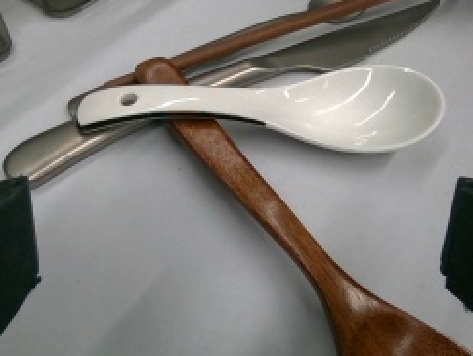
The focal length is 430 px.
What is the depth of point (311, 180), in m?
0.16
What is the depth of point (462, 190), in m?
0.08
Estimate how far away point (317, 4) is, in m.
0.22
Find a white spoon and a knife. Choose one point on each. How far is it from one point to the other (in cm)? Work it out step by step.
White spoon: at (364, 110), depth ≈ 16.3 cm
Knife: at (61, 147), depth ≈ 15.4 cm
Gap in the image plane ≈ 11.5 cm
Depth gap = 16.3 − 15.4 = 0.9 cm
Distance = √(gap in the image plane² + depth gap²) = √(11.5² + 0.9²) = 11.5 cm
